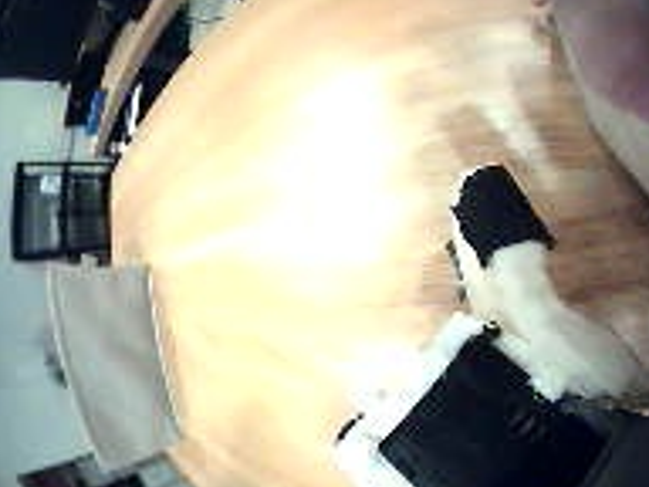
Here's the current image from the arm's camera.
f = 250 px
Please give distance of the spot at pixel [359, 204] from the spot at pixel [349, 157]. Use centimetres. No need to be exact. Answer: About 3 centimetres
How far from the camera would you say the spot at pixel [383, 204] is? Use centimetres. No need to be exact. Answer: About 13 centimetres
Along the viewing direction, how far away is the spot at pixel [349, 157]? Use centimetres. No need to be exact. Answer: About 14 centimetres
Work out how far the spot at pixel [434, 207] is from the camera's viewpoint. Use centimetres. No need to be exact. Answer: About 12 centimetres
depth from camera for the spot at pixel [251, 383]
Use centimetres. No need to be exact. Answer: About 20 centimetres
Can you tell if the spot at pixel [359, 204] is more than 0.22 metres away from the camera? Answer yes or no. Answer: No
